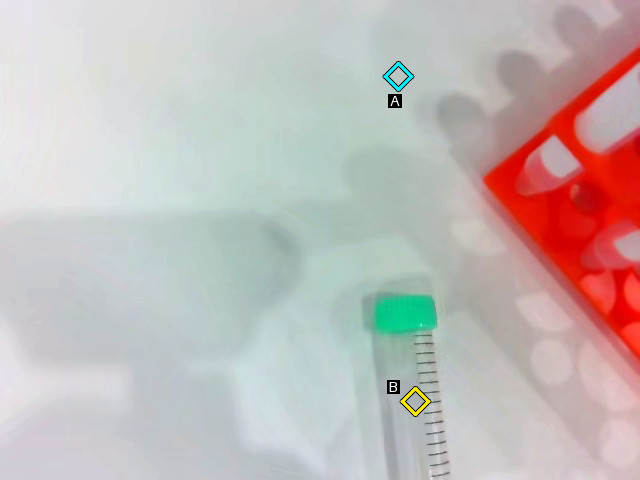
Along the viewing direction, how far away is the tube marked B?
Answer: The depth of the tube marked B is 8.5in.
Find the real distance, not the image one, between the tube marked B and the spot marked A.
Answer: In the real scene, the tube marked B and the spot marked A are separated by 5.1in, point to point.
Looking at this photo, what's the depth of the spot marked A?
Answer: From the viewpoint of this photo, the spot marked A is 9.8in away.
